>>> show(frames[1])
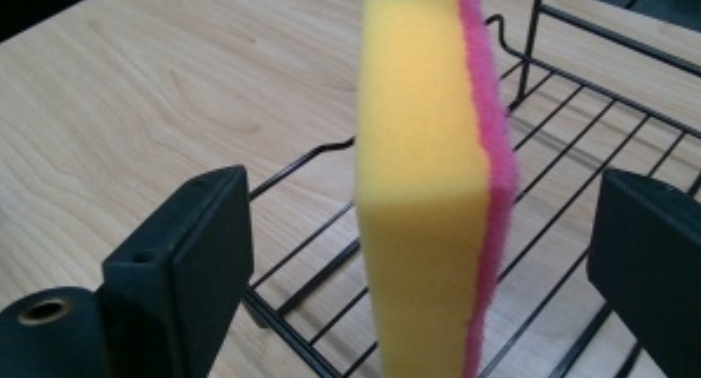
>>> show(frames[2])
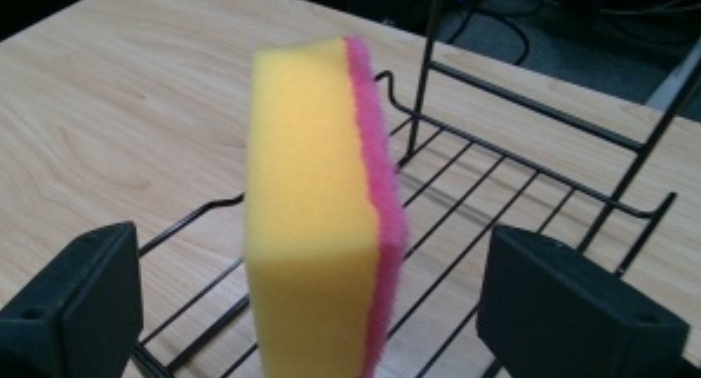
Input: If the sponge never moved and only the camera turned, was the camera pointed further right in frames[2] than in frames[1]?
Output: yes
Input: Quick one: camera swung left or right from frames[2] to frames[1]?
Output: left
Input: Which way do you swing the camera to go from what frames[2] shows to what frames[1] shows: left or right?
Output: left
